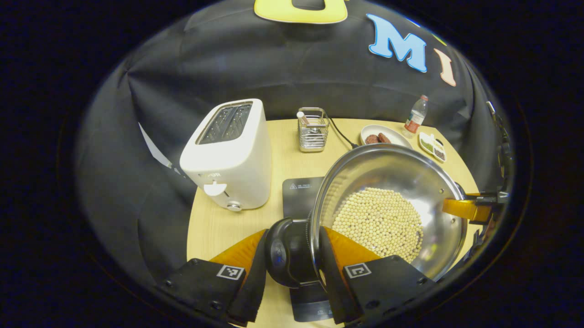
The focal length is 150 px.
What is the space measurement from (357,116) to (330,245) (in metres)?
0.587

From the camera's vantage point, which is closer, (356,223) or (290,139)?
(356,223)

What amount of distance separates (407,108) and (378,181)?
57.6cm

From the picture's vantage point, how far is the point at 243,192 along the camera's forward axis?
0.220 m

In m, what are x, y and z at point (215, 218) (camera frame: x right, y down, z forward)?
(-0.163, 0.131, 0.265)

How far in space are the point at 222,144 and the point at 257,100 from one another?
0.589ft

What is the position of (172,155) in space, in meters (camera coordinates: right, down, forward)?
(-0.578, -0.053, 0.540)

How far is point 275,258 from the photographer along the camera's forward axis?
0.097 metres

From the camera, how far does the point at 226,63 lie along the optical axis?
307mm

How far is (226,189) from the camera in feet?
0.670

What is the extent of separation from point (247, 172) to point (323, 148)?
0.877 ft

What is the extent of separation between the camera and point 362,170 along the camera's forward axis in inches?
8.00

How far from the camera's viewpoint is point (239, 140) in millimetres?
189

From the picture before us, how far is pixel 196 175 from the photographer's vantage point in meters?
0.165

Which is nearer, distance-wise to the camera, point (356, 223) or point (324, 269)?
point (324, 269)

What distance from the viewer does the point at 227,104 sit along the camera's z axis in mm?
291
